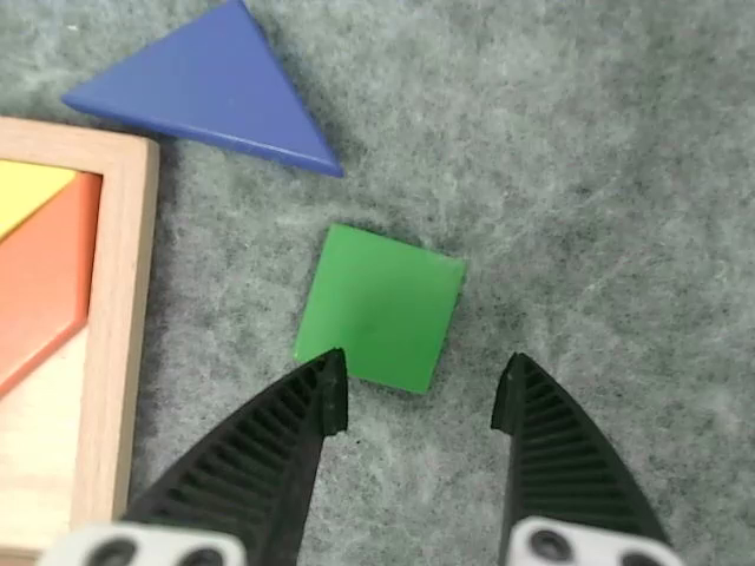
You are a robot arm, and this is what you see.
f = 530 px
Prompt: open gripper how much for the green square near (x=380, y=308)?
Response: It's about 3.7 cm across.

